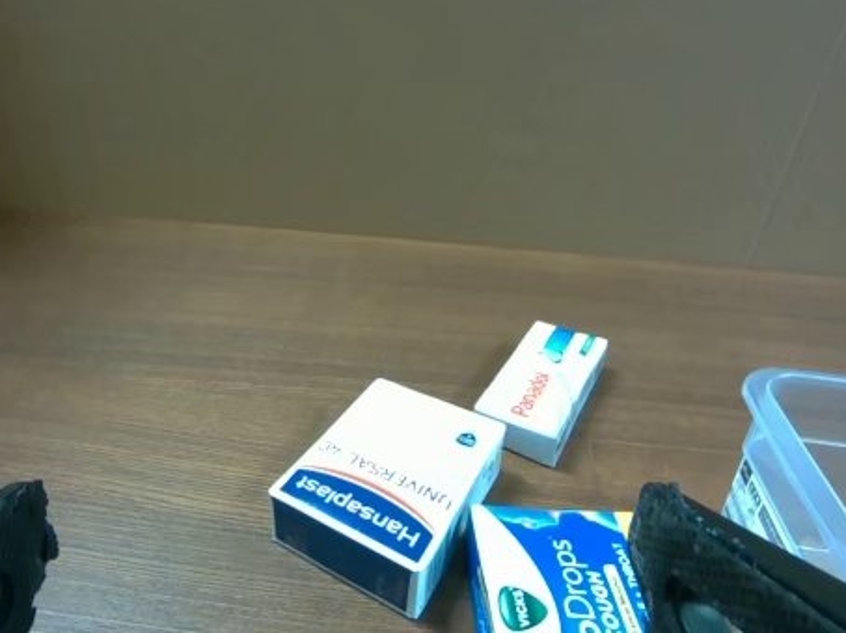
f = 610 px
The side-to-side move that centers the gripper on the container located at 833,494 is 15.9 cm to the right.
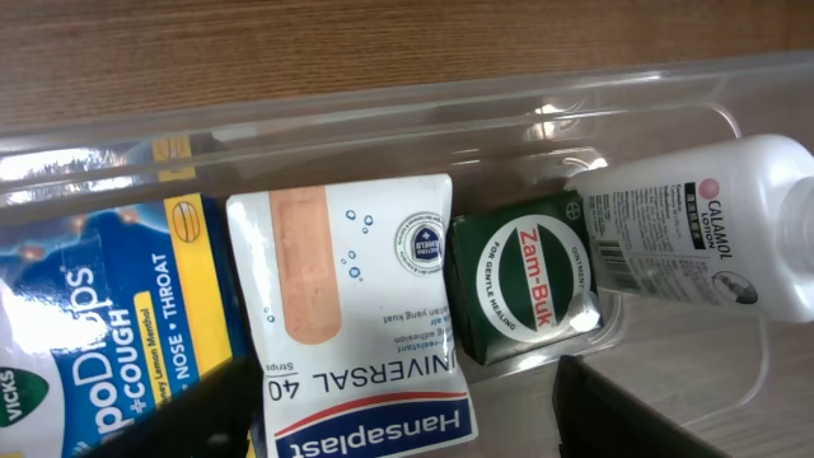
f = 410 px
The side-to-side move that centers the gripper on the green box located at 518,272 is 4.8 cm to the right.
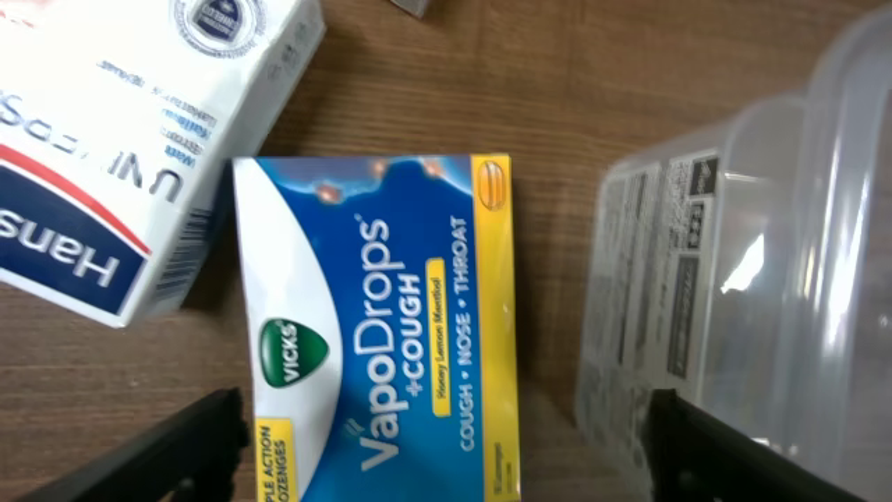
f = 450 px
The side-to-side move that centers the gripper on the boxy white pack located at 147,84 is 7.4 cm to the left.
